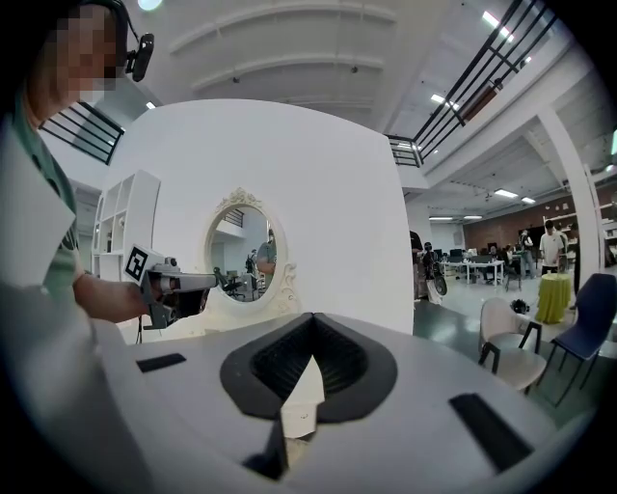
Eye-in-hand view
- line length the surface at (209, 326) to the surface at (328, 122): 156 cm
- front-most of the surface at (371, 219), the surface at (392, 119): the surface at (371, 219)
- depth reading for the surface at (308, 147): 86 cm
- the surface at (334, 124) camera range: 89 cm
